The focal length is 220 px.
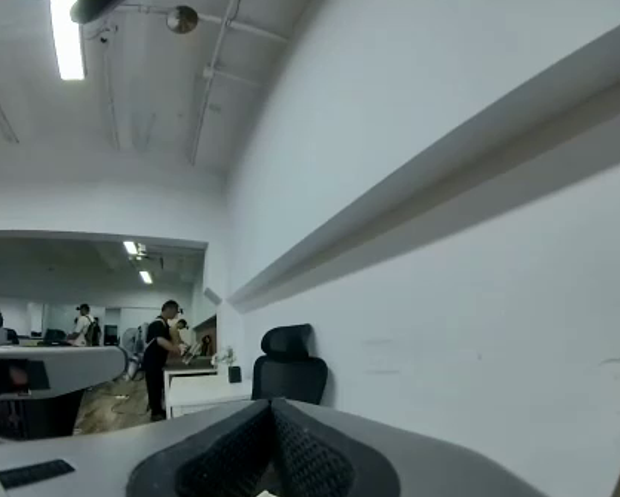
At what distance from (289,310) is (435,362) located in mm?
868

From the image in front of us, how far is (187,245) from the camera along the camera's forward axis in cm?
227.7

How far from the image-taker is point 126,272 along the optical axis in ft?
15.588

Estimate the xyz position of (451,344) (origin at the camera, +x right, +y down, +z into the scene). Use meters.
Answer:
(0.381, 0.234, 0.519)

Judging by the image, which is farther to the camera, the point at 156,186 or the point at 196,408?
the point at 156,186

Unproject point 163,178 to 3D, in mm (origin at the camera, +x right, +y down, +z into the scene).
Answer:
(-1654, -883, 2278)

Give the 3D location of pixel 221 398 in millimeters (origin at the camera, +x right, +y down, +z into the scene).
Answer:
(-491, 857, 1033)

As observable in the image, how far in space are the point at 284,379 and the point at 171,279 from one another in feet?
18.370

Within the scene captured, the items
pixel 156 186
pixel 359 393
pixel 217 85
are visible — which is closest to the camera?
pixel 359 393

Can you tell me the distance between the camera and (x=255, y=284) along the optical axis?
1.543 m

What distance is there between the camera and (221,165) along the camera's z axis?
2649 mm

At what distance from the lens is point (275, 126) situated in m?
1.405

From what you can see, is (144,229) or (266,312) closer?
(266,312)

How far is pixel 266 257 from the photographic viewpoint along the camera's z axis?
49.18 inches

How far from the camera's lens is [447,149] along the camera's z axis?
506mm

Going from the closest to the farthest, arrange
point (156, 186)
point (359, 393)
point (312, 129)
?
1. point (359, 393)
2. point (312, 129)
3. point (156, 186)

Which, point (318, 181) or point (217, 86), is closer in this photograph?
point (318, 181)

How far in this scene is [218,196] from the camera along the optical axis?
100.77 inches

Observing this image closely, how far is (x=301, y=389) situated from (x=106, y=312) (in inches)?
240.62

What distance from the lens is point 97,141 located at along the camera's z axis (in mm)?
1975

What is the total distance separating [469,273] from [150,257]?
525.4 cm

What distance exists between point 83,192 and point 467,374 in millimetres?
3245

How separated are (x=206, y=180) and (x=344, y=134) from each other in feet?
7.490
